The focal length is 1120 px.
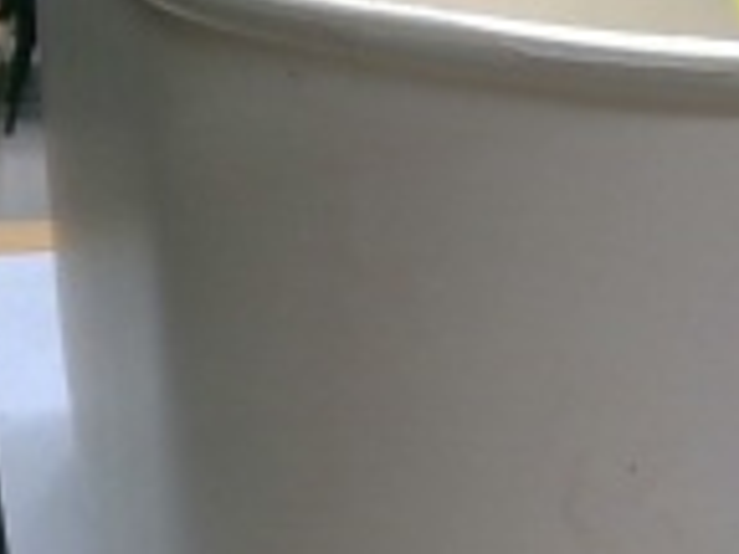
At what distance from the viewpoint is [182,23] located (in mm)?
81

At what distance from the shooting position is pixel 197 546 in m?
0.096

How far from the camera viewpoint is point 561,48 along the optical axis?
0.231 ft

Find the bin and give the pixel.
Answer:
[449,423]

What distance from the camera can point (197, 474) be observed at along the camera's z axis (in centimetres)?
9.5
